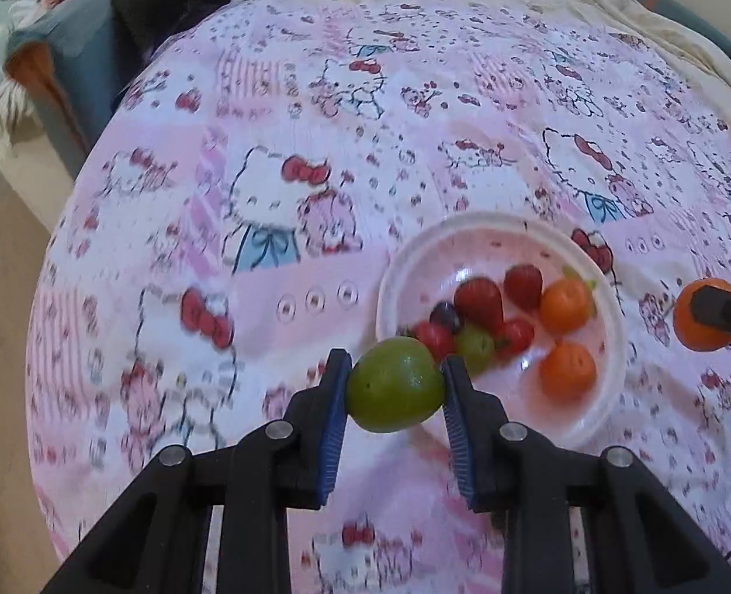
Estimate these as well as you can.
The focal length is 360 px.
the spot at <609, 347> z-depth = 235mm
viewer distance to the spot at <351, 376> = 112mm
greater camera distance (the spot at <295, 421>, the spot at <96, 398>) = the spot at <96, 398>
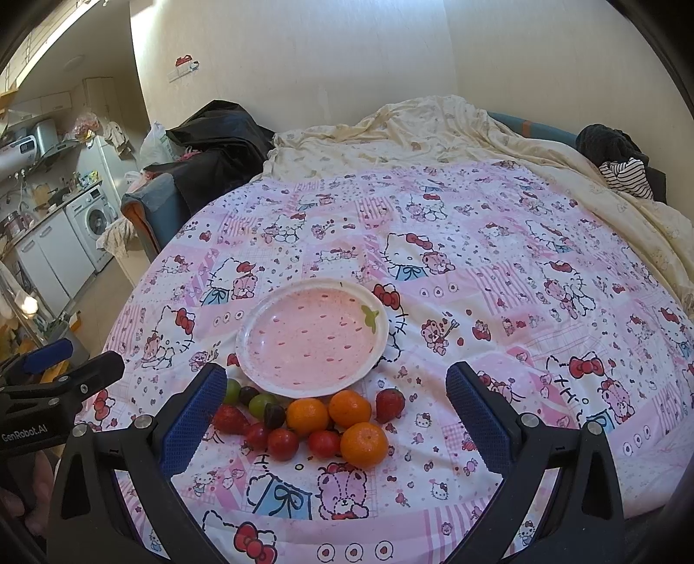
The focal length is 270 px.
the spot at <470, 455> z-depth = 187mm
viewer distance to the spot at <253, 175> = 1123mm
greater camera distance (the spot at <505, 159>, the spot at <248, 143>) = the spot at <248, 143>
